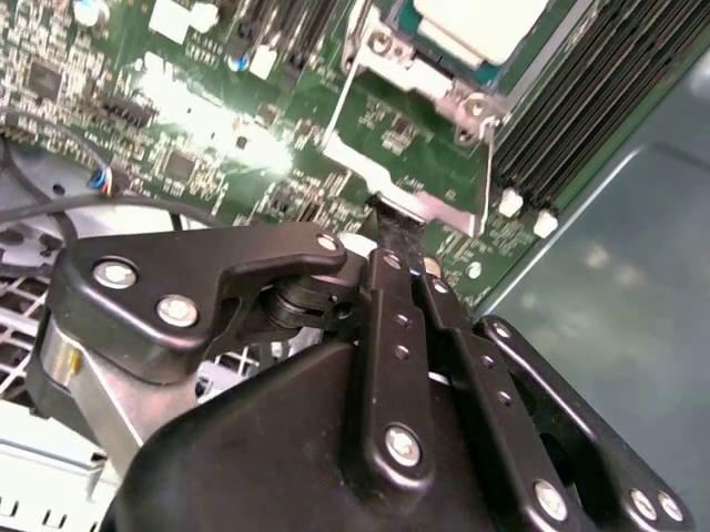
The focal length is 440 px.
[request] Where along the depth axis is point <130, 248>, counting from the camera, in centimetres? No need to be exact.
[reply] 8 centimetres
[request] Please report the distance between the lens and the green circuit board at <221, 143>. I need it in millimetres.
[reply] 187 millimetres
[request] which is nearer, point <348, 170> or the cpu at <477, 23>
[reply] The cpu at <477, 23>
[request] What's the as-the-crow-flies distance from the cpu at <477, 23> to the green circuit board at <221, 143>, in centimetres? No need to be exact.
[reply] 11 centimetres
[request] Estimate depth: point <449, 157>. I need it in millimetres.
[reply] 193 millimetres
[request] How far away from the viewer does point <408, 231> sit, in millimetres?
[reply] 158 millimetres
